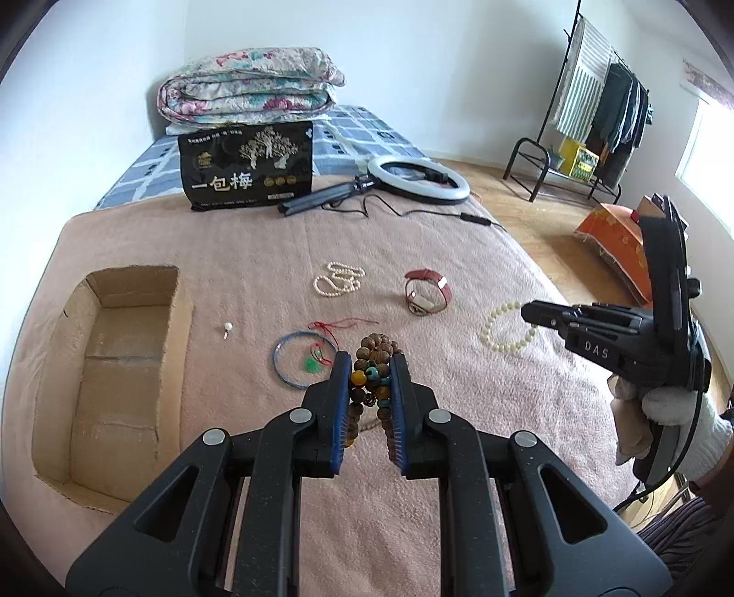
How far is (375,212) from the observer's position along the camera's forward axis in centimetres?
51.1

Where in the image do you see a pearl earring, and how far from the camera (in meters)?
(227, 327), 0.293 meters

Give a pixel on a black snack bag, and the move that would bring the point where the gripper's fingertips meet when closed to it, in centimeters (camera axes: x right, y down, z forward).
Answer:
[248,168], offset (-20.3, -24.1, 29.0)

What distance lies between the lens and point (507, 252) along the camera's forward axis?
49.7 centimetres

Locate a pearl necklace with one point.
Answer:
(337,283)

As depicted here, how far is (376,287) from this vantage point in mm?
377

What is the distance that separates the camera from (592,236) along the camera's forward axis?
127.2 centimetres

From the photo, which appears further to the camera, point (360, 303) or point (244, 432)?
point (360, 303)

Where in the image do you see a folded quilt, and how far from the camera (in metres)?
(248,97), 0.833 metres

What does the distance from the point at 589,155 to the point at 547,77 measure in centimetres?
69.4

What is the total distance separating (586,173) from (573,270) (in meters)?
1.223

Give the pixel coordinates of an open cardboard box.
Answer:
[115,368]

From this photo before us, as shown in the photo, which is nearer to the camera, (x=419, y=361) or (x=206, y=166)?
(x=419, y=361)

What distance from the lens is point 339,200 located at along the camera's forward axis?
52.0 cm

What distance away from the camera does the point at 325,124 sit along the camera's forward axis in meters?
0.961

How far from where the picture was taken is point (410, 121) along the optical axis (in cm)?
155.1

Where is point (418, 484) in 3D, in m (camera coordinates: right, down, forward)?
(0.046, 0.178, 0.212)

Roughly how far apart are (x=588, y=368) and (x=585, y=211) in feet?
7.698

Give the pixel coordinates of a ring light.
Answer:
(420, 179)

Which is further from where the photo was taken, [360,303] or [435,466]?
[360,303]

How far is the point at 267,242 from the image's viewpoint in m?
0.408

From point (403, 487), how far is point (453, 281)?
11.56 inches

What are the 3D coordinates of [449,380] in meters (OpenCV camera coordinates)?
(0.091, 0.102, 0.297)
